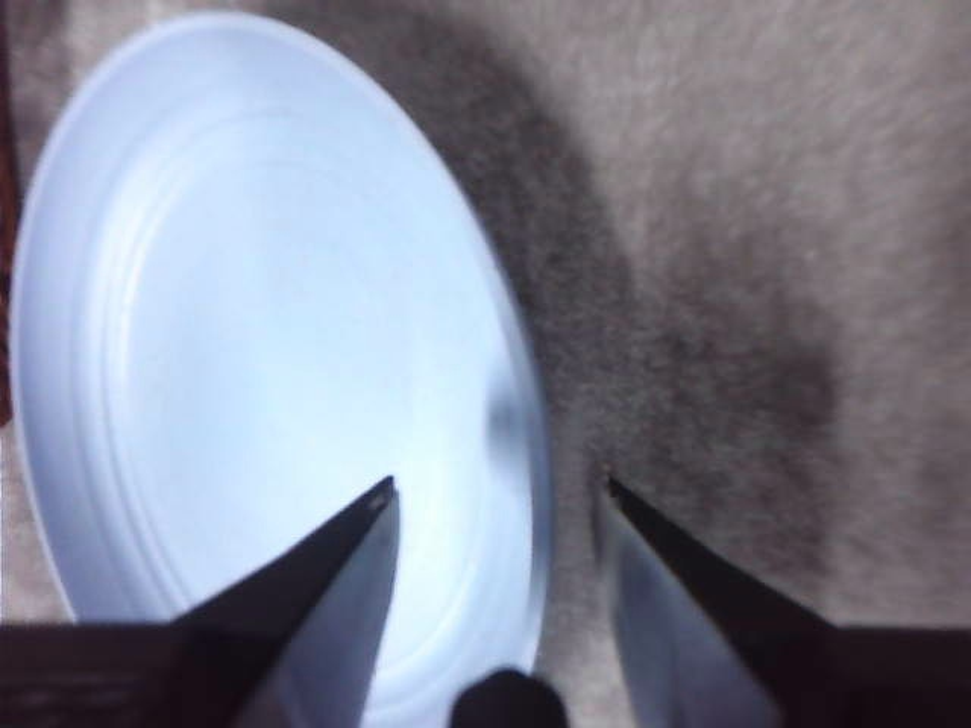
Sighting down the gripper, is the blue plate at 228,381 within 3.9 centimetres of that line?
no
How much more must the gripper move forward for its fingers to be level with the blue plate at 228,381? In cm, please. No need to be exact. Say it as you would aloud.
eight centimetres
